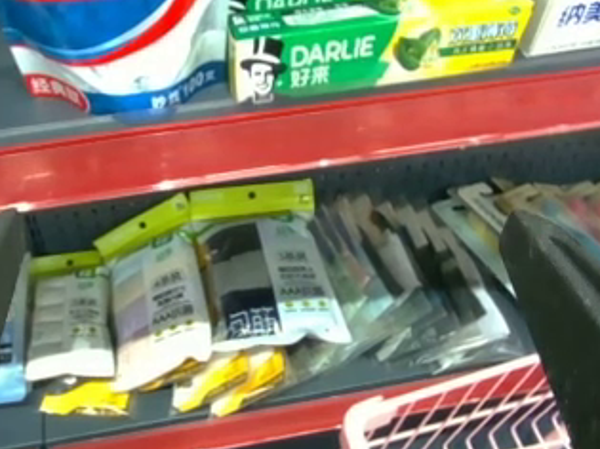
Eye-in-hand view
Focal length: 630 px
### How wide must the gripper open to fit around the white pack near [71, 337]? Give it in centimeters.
about 8.4cm

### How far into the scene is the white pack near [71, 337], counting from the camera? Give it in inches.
about 26.7in

